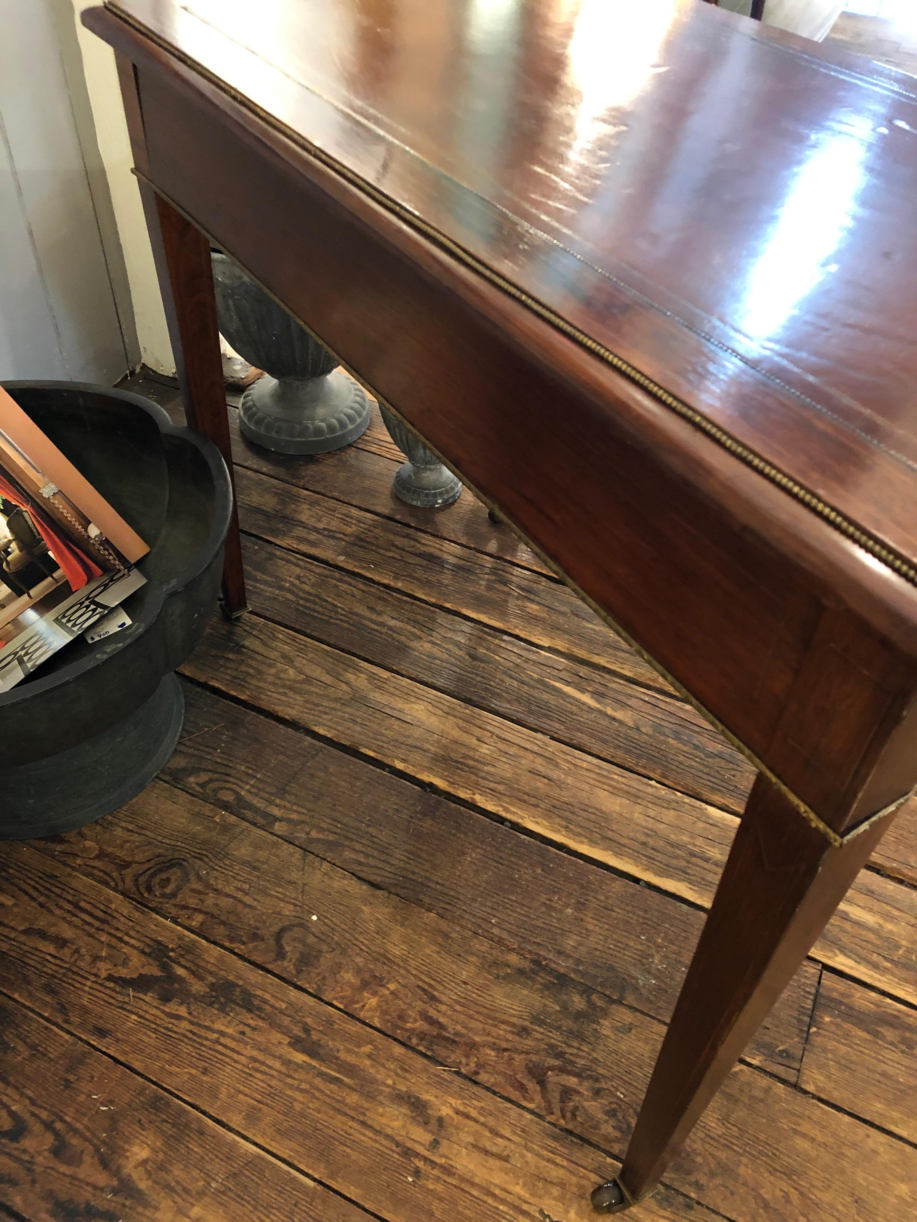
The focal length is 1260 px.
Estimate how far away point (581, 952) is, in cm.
191.1
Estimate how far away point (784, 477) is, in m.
1.176
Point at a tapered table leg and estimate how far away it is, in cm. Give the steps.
Pixel: (740, 970)
Edges: (615, 1212), (810, 824)
Span in the image = √((810 - 615)² + (1212 - 824)²) = 434 px
Physical span ≈ 47.0 cm
Depth = focal length × physical span / span in the image = 1260 × 47.0 / 434 = 136.5 cm
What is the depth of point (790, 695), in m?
1.215
